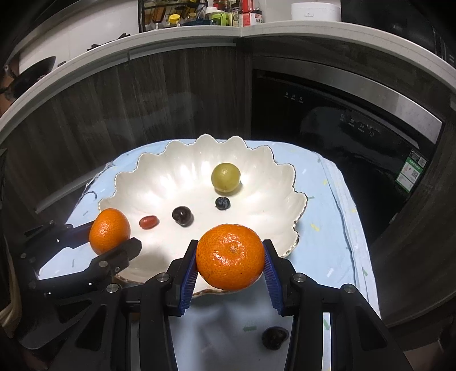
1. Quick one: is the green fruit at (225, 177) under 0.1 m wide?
yes
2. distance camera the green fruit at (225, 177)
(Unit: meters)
0.270 m
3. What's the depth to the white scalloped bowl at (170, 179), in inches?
12.4 in
